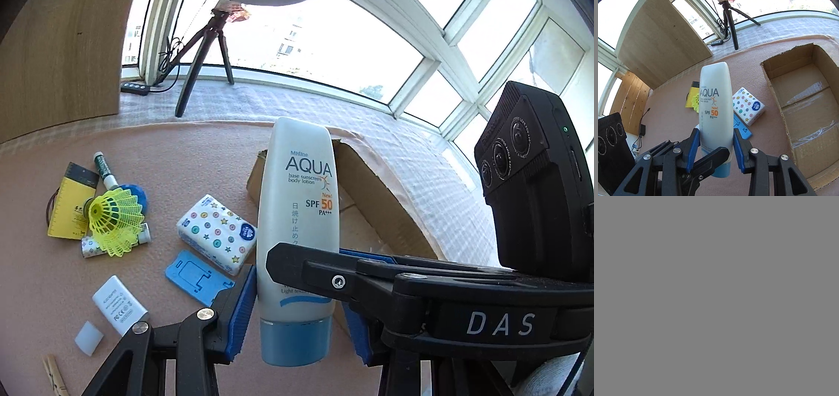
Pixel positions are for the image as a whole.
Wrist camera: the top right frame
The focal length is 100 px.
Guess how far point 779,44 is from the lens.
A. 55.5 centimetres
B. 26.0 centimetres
B

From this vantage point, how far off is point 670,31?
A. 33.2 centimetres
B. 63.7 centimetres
A

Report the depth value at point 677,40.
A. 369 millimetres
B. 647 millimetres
A

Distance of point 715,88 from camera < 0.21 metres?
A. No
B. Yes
B

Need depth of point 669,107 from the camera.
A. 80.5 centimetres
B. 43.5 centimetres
B

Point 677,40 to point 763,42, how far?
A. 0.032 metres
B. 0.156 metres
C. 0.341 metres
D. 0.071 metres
C

